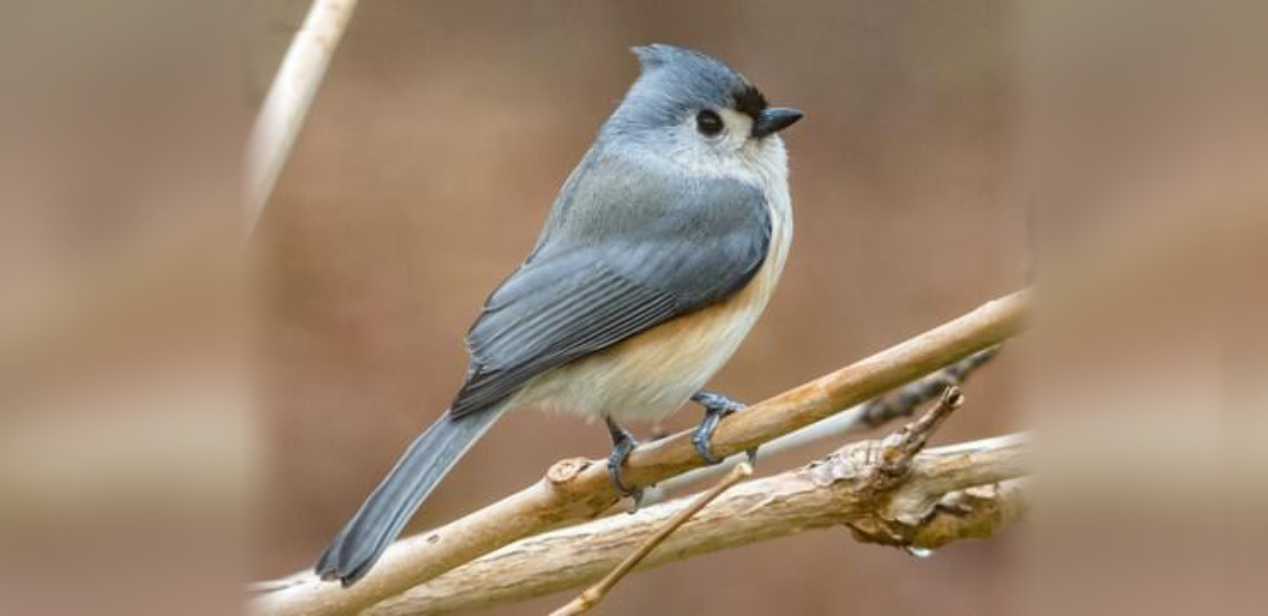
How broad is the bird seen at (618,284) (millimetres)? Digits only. 59
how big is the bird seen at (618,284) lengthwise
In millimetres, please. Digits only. 140
